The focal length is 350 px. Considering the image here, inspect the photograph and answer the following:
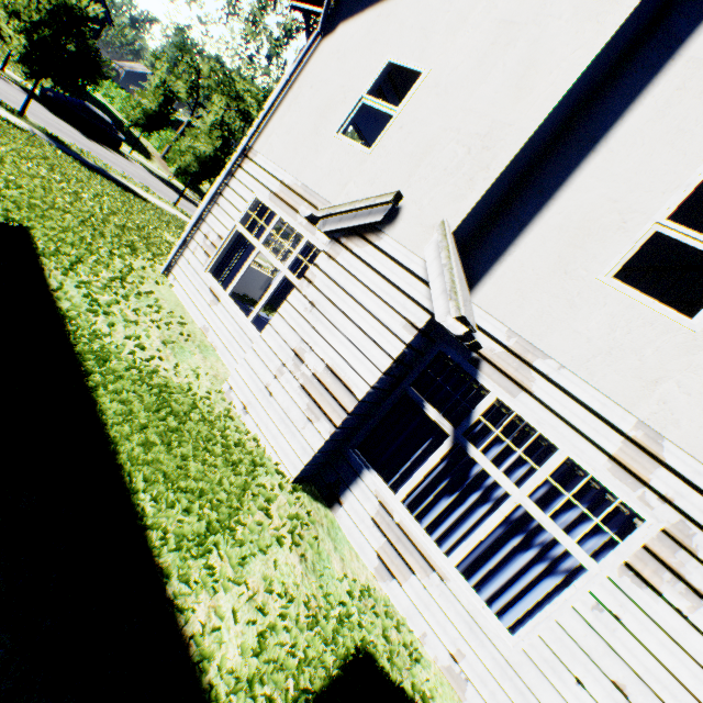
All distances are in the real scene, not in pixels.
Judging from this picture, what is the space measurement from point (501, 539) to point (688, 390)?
2.55 metres

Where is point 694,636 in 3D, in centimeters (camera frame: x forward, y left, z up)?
(310, -303, -251)

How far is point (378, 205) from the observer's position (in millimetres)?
4715

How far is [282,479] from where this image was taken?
15.5 feet

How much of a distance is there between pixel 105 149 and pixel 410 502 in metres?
31.2

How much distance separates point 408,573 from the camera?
4.35m

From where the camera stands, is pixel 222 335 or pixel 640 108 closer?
pixel 640 108

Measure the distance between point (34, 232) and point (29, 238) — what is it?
1.53 feet

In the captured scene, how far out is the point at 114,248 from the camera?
7305 millimetres

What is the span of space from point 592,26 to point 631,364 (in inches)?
148

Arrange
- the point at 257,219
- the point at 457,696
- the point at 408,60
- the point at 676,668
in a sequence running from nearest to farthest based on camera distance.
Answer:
the point at 676,668 → the point at 457,696 → the point at 408,60 → the point at 257,219

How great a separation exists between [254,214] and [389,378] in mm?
4967

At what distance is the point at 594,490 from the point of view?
387 cm

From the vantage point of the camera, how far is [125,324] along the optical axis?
5281 mm

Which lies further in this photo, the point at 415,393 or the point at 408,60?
the point at 408,60

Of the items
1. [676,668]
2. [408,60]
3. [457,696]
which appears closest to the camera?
[676,668]

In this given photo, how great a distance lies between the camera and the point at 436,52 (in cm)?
561

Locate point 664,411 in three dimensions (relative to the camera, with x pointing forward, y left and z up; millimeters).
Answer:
(3477, -3091, -592)

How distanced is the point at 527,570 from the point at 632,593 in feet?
3.30

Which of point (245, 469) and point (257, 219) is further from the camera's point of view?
point (257, 219)

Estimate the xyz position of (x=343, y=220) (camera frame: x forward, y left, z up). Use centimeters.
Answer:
(499, 12, 186)

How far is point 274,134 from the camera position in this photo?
7.20 metres

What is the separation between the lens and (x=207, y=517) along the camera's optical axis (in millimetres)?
3264
